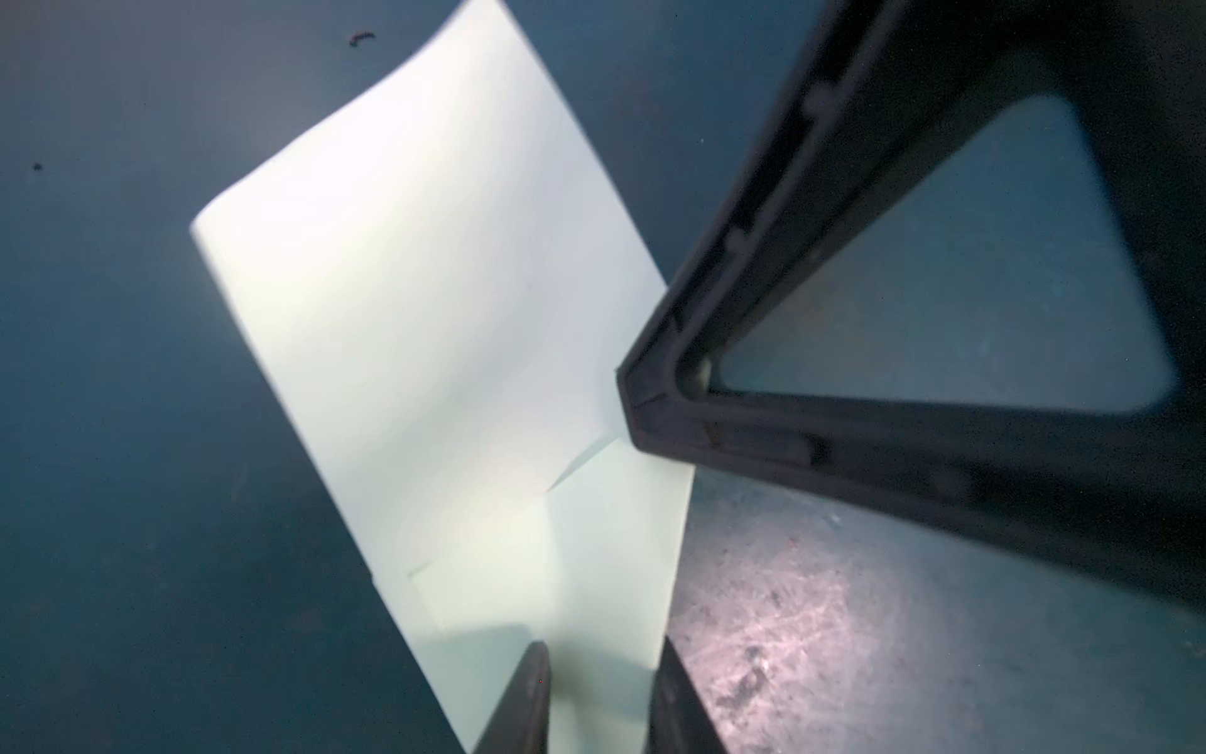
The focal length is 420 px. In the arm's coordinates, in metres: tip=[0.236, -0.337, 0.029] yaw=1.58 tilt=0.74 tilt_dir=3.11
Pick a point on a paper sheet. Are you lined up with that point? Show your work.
Paper sheet: pixel (429, 260)
Spot straight below the gripper: (590, 621)
Offset right in the picture ≈ -0.050 m
Offset up in the picture ≈ 0.096 m
Picture right, in the arm's axes = (cos(yaw), sin(yaw)) = (cos(1.58), sin(1.58)) = (-0.009, 1.000)
Picture up, in the arm's axes = (-sin(yaw), cos(yaw)) = (-1.000, -0.009)
Move = offset right × picture right + offset up × picture up = -0.050 × (-0.009, 1.000) + 0.096 × (-1.000, -0.009) = (-0.096, -0.051) m
New position = tip + move = (0.236, -0.337) + (-0.096, -0.051) = (0.140, -0.388) m
Distance to move = √((-0.096)² + (-0.051)²) = 0.109 m
Lined up (within 0.02 m)? 0.109 ≥ 0.02, so no
